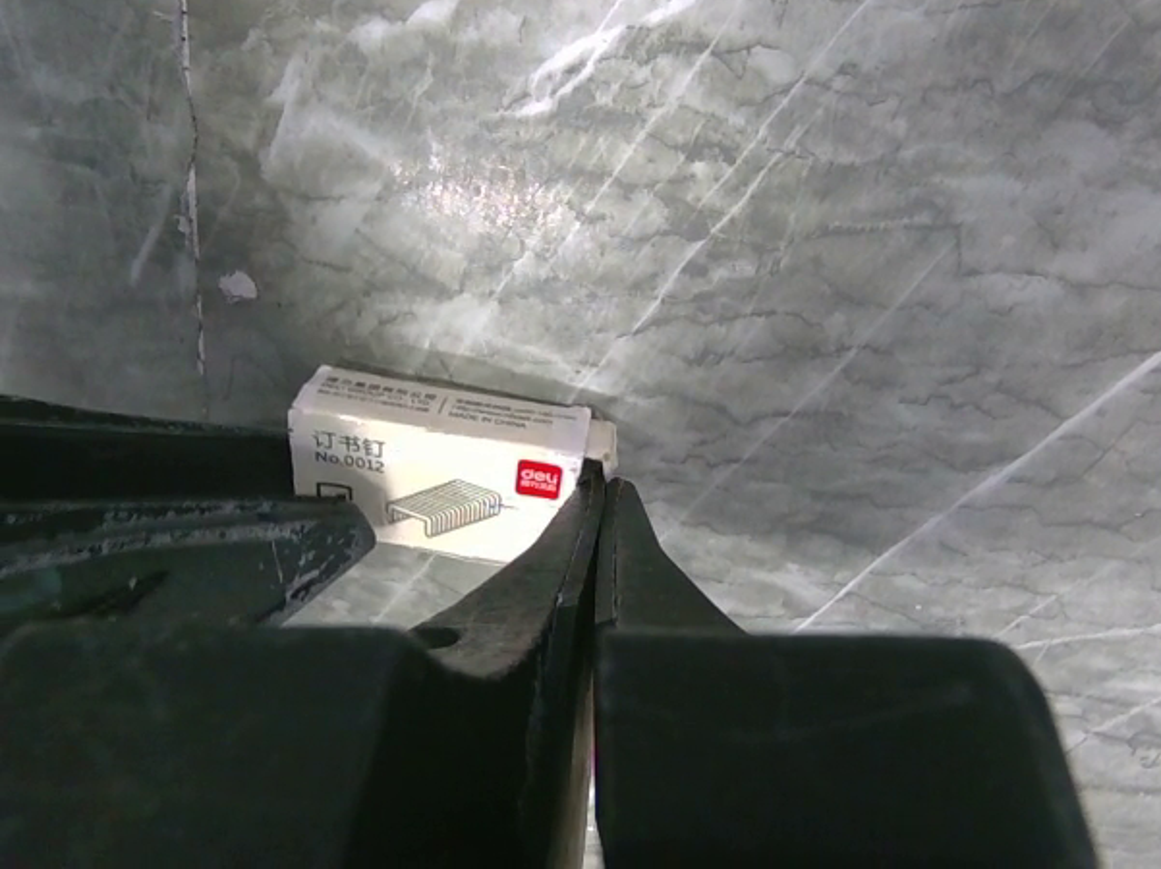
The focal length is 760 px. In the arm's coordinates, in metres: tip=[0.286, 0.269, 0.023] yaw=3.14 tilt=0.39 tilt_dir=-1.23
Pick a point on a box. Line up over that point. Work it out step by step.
Box: pixel (453, 472)
Going straight down, the gripper lands at: (613, 467)
Gap right in the picture ~ -0.027 m
Gap up in the picture ~ 0.008 m
Picture right, in the arm's axes = (cos(yaw), sin(yaw)) = (cos(3.14), sin(3.14)) = (-1.000, 0.002)
Picture up, in the arm's axes = (-sin(yaw), cos(yaw)) = (-0.002, -1.000)
Move = gap right * picture right + gap up * picture up = -0.027 * (-1.000, 0.002) + 0.008 * (-0.002, -1.000) = (0.027, -0.008) m
New position = tip + move = (0.286, 0.269) + (0.027, -0.008) = (0.313, 0.261) m
Distance to move = sqrt(0.027**2 + (-0.008)**2) = 0.028 m
Lined up before moving (within 0.02 m)? 0.028 >= 0.02, so no
